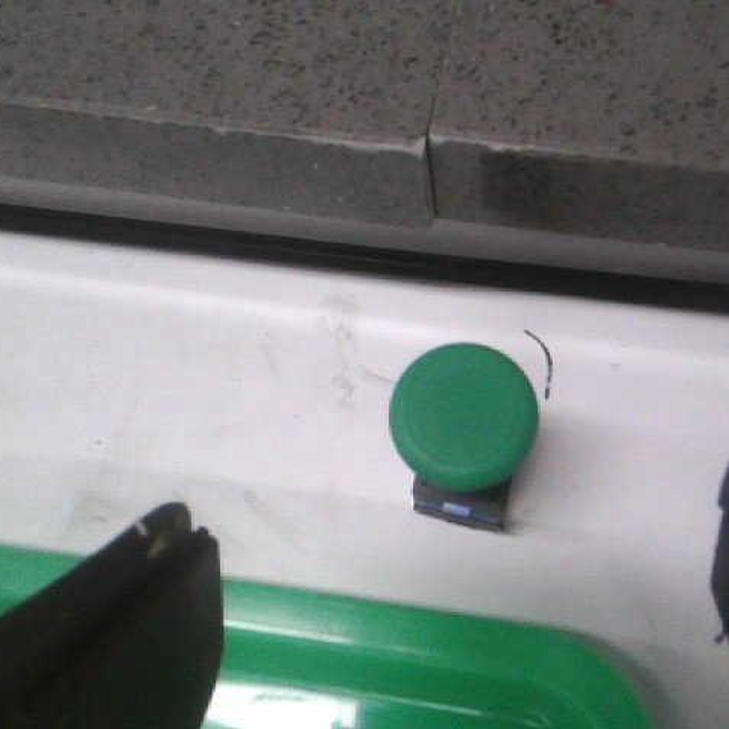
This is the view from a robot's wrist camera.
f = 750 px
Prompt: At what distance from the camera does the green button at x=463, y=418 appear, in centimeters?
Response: 18.7 cm

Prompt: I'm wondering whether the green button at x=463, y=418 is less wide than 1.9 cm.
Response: Nope

